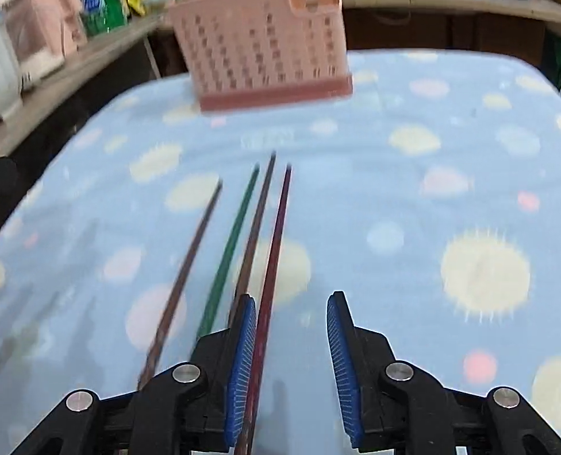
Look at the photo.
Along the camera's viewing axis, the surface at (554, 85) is 70.7 cm out.
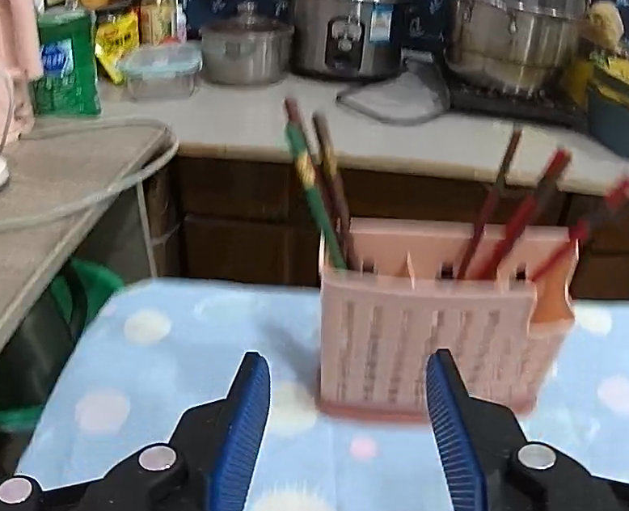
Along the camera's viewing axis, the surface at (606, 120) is 76.8 cm out.
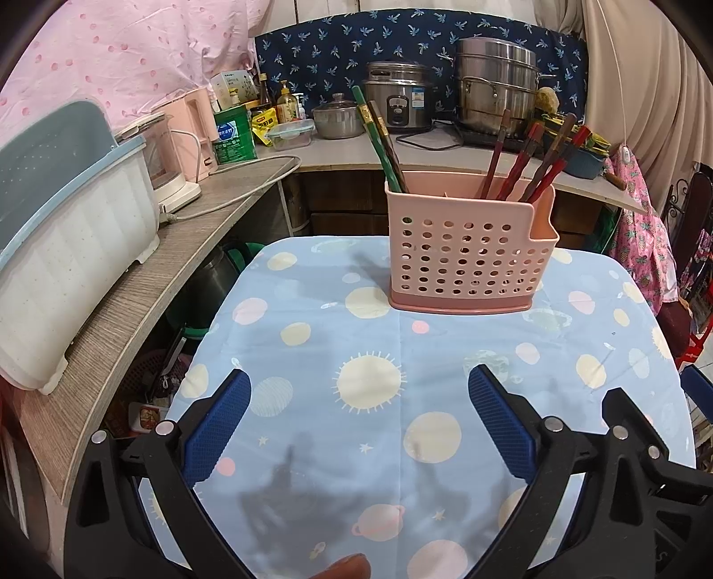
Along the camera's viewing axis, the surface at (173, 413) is 23.3 cm out.
